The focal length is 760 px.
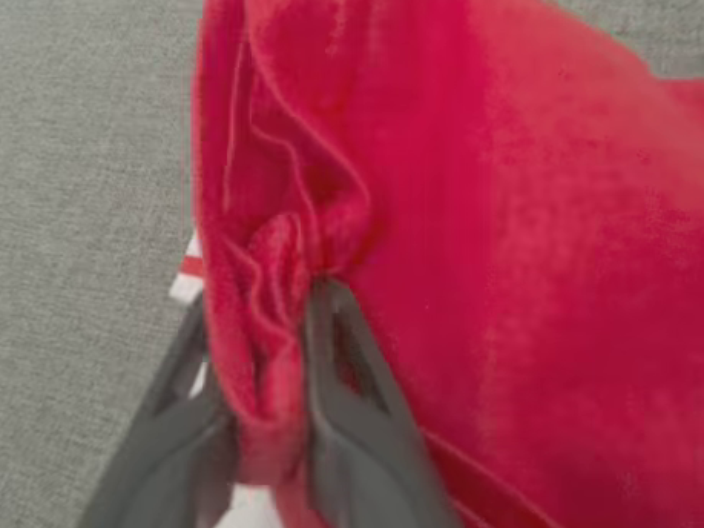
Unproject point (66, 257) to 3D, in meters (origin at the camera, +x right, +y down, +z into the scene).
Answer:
(-0.070, -0.002, 0.181)

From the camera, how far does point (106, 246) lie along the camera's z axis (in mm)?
179

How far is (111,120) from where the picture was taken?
20.0 centimetres

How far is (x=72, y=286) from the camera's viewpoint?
0.176m

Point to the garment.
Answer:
(698, 287)

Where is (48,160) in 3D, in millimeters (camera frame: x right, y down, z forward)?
(-83, -28, 201)

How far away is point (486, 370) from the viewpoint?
114 millimetres

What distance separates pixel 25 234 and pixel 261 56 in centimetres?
10.9

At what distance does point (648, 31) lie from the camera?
16.1 centimetres

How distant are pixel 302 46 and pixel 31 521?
0.368 feet

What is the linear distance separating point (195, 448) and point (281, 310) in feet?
0.089

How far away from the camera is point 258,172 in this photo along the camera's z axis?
0.366ft

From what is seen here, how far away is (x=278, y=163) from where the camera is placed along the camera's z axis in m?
0.112

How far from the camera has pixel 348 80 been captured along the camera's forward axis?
0.383ft

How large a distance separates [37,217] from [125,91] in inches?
1.66
